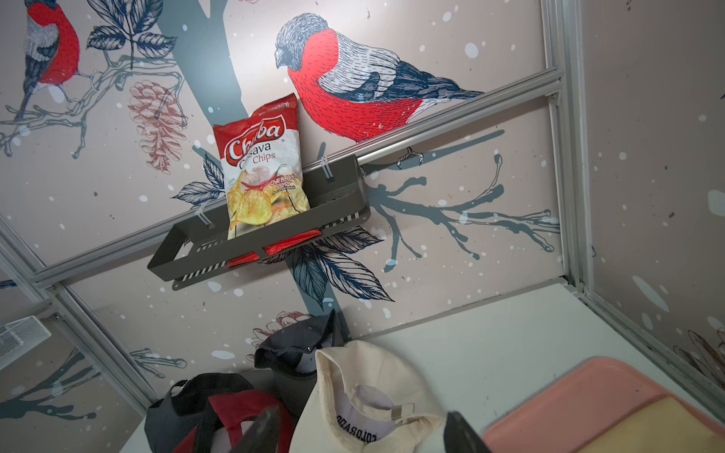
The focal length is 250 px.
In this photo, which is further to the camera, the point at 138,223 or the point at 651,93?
the point at 138,223

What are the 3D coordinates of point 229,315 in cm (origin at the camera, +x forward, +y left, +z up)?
(69.2, 36.7, -23.4)

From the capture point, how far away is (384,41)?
477mm

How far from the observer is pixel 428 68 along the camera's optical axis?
1.613 feet

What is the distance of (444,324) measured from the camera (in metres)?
0.604

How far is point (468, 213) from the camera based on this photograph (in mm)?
607

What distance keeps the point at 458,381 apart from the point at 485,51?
1.908 ft

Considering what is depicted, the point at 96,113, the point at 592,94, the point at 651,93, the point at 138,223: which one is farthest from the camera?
the point at 138,223

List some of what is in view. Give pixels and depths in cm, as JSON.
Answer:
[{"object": "pink tray", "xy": [589, 395], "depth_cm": 38.3}]

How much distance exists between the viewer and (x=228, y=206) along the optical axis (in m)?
0.464

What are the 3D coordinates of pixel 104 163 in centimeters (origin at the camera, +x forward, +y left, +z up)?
(54.5, 55.8, 12.0)

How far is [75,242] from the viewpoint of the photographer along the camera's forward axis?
599mm

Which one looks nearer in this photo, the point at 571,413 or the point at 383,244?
the point at 571,413

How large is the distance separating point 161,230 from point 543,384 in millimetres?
773

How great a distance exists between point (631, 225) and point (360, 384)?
55.5 cm

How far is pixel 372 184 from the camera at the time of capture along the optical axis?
58.2 cm

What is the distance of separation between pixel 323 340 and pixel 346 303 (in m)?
0.103

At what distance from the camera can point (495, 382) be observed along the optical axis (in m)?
0.451
